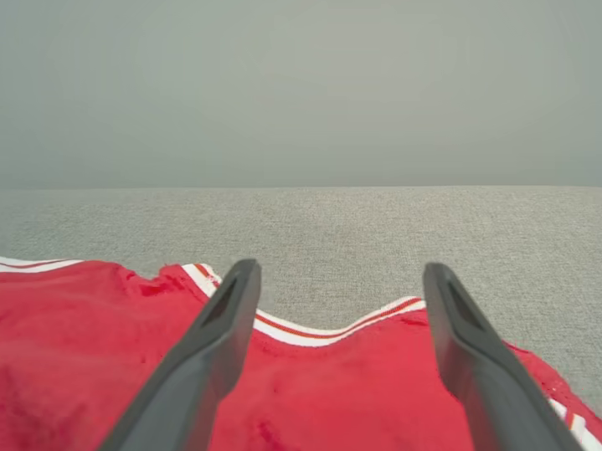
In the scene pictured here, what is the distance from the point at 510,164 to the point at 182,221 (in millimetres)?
440

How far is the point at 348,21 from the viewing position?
483mm

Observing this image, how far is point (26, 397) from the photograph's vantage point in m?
0.172

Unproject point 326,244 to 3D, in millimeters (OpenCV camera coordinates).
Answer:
(19, 15, 304)

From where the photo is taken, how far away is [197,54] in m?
0.536

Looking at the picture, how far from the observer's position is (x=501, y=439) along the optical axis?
0.062m

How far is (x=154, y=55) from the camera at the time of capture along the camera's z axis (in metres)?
0.546

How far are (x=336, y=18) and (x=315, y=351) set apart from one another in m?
0.410

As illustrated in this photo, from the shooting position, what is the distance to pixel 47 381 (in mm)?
178

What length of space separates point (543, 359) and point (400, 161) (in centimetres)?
40.0

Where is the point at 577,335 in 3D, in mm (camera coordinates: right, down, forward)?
(154, 62, 217)

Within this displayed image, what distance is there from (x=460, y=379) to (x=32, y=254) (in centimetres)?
32.6

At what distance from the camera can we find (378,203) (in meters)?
0.365

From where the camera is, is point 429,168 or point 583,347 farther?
point 429,168

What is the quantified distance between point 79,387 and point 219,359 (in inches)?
5.21

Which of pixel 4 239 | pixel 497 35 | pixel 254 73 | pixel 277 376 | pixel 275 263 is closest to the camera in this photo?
pixel 277 376

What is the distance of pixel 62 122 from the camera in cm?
62.9

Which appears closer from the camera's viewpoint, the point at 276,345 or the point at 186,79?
the point at 276,345

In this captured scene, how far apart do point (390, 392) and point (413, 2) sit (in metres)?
0.436

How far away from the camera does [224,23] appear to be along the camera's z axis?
1.667 ft

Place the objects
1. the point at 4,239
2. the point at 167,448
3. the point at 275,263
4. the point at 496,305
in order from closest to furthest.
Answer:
1. the point at 167,448
2. the point at 496,305
3. the point at 275,263
4. the point at 4,239

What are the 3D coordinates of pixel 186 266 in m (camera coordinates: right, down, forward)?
(-0.077, 0.028, 0.282)

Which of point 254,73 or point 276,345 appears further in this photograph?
point 254,73
